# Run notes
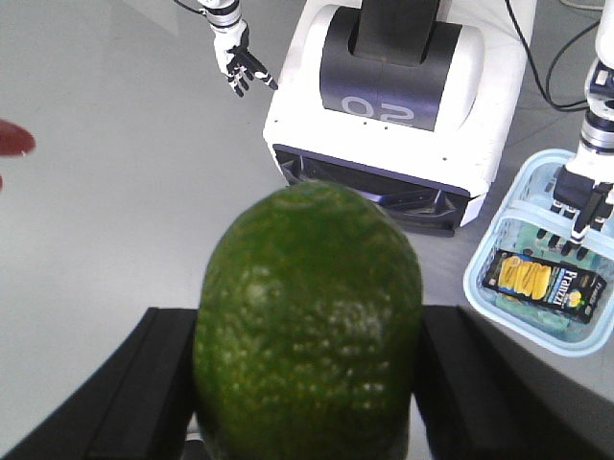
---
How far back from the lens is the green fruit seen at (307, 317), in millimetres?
88
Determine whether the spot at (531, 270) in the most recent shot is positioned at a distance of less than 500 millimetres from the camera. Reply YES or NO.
NO.
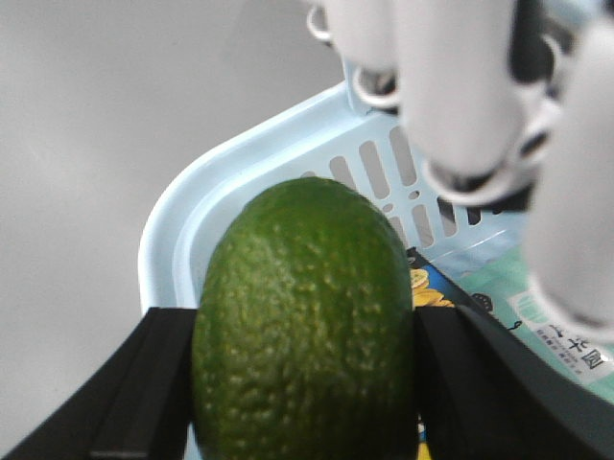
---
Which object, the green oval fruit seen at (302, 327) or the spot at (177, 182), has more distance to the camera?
spot at (177, 182)
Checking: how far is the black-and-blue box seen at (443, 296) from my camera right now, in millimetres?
289
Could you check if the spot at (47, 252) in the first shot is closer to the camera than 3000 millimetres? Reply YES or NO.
YES.
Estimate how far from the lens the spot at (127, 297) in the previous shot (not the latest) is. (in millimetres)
1193
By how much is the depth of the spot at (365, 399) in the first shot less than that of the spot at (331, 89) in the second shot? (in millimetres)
146
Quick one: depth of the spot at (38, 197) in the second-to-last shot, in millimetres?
1306
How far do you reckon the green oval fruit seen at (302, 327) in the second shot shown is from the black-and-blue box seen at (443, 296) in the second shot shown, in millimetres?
215
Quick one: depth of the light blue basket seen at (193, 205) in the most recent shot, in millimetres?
224
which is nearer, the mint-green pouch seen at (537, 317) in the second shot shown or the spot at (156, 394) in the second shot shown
spot at (156, 394) in the second shot shown
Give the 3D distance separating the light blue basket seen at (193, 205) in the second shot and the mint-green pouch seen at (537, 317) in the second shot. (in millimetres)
229
